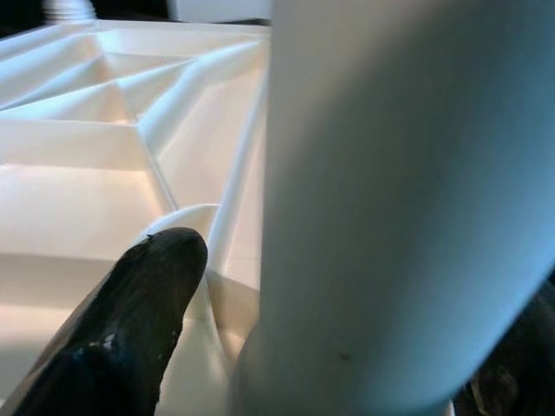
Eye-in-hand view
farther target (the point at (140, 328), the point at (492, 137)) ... the point at (140, 328)
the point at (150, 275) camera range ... 71 millimetres
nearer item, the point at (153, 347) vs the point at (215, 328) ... the point at (153, 347)
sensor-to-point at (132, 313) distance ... 62 millimetres
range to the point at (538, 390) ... 57 millimetres
